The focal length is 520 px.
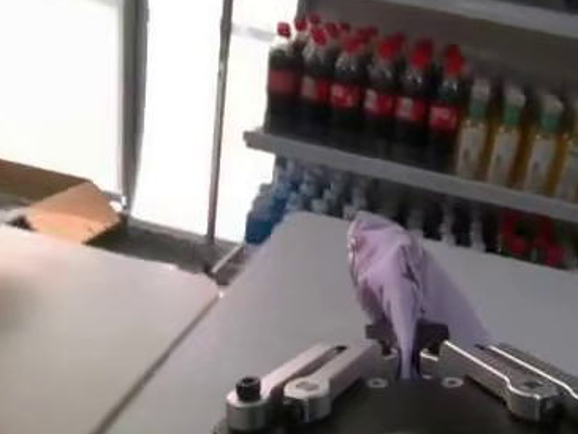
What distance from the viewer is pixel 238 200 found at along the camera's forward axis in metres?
1.856

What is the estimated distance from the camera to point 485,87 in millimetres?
985

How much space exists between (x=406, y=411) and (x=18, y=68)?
2164 millimetres

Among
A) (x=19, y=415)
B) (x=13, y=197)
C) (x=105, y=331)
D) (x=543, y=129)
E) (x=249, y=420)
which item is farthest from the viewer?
(x=13, y=197)

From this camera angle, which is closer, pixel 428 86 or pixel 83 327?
pixel 83 327

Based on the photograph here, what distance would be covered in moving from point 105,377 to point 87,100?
5.881 ft

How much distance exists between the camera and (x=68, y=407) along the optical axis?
31.9 cm

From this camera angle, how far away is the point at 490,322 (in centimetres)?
44.6

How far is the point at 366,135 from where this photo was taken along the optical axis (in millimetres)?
1085

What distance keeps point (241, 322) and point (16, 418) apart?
0.155m

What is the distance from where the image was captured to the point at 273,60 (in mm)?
1076

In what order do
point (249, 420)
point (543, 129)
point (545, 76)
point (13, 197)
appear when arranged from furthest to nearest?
point (13, 197) → point (545, 76) → point (543, 129) → point (249, 420)

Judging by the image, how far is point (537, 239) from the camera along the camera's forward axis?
1.072m

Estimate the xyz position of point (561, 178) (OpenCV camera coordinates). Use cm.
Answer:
(55.2, -7.8, 98.0)

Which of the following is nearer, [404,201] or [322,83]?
[322,83]

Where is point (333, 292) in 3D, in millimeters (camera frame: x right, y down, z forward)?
(41, 67, 467)

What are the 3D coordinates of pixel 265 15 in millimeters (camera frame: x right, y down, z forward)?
(-67, -611, 1589)

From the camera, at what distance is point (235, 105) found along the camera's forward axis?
1.718 meters

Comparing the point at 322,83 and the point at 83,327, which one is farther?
the point at 322,83

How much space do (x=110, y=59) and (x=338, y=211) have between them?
112.8 cm

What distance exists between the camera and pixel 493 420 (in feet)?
0.495

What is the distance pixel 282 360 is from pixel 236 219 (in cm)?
152.0

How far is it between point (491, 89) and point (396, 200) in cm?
37.2
